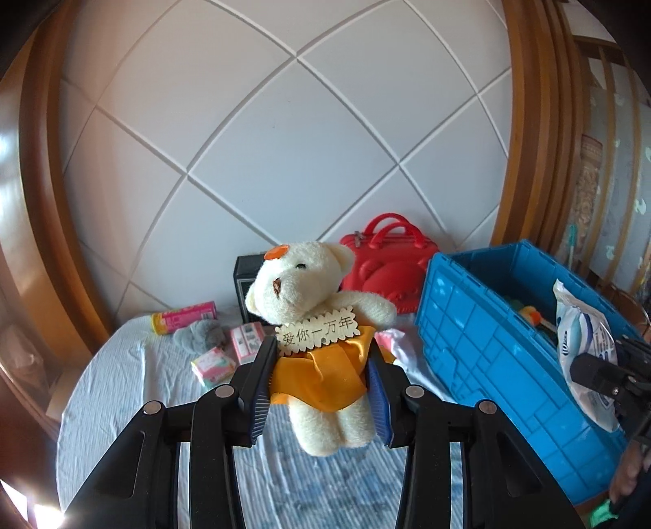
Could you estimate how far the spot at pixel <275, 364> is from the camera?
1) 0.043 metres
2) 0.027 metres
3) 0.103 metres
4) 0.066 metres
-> 3)
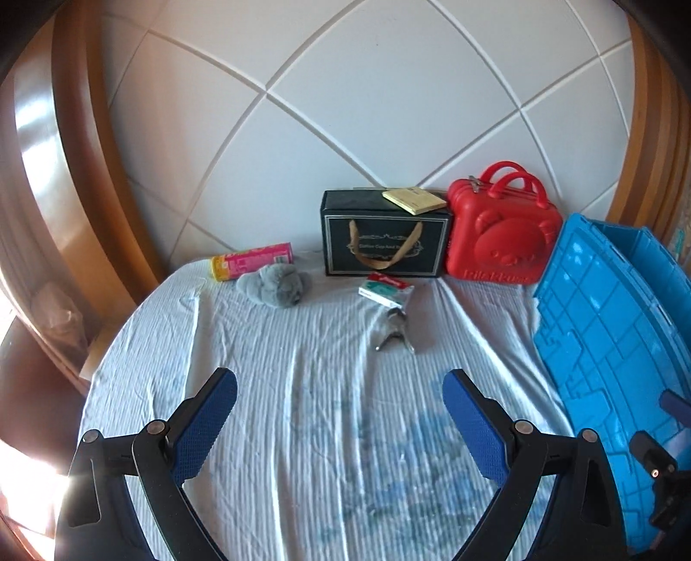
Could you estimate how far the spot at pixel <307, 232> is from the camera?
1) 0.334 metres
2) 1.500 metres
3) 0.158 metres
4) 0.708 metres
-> 4)
